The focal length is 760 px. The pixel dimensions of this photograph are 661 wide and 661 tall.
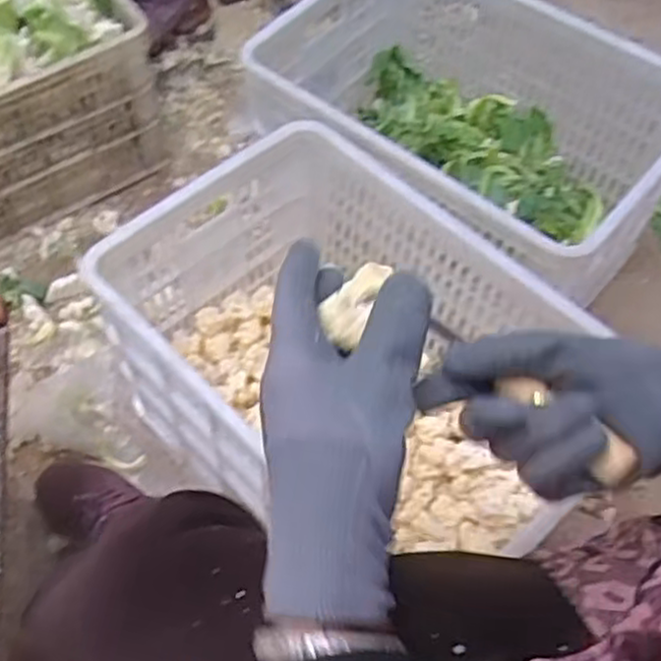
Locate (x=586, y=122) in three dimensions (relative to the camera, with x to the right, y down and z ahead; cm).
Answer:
(37.3, -30.4, 114.8)

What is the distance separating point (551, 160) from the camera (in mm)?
1197

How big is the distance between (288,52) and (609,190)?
53.1 centimetres

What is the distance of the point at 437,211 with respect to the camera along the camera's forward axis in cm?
88.0

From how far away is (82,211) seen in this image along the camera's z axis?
1.265 m

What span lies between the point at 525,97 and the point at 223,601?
0.996m

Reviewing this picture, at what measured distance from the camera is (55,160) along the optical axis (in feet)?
3.920

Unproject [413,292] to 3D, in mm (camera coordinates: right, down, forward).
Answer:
(37, -17, 355)

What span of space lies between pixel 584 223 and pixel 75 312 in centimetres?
78.9

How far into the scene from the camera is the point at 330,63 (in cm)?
123.0

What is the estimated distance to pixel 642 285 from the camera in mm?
1166

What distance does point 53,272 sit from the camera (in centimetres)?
115.5

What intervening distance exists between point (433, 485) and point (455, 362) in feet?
1.750

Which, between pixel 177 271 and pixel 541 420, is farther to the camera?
pixel 177 271

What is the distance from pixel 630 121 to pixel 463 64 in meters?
0.277

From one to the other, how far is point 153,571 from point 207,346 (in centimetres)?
60.8

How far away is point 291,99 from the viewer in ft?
3.334

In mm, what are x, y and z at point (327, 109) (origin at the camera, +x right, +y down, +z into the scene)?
(-8, -278, 970)

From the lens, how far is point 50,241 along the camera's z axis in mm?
1233
